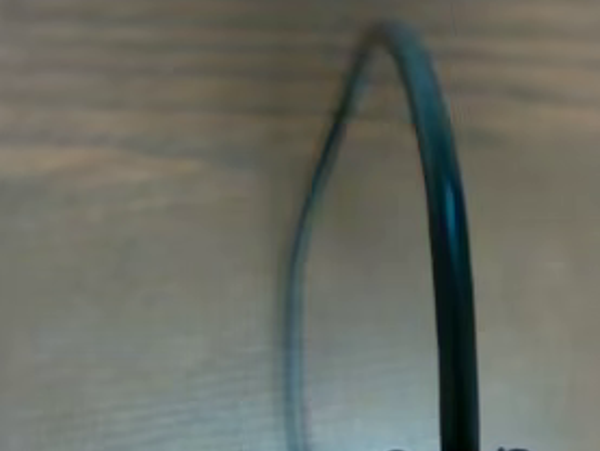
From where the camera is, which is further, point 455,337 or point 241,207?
point 241,207

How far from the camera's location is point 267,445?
0.273 m

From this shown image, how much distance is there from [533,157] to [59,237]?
18.7 cm

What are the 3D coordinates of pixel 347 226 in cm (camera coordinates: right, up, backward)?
(2.0, 0.0, -28.2)

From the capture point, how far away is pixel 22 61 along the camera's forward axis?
29.3cm

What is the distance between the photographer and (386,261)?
27.9 centimetres

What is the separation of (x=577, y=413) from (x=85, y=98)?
0.750 ft

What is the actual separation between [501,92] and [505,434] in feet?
0.463

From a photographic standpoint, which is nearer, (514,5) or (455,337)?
(455,337)

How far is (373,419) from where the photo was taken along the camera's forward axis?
272mm

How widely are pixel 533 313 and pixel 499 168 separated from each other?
0.202 ft

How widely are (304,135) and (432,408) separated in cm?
11.9

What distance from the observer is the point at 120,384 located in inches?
10.92

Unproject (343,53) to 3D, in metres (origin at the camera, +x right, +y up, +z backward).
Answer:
(0.019, 0.070, -0.290)

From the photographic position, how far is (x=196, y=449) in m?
0.274

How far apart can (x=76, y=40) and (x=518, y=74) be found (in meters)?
0.175

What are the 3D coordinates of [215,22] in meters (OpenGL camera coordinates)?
(-0.031, 0.080, -0.293)

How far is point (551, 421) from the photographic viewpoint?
0.883ft

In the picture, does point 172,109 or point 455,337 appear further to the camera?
point 172,109

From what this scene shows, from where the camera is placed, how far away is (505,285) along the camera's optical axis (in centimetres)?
27.7

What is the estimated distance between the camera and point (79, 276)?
0.283 m
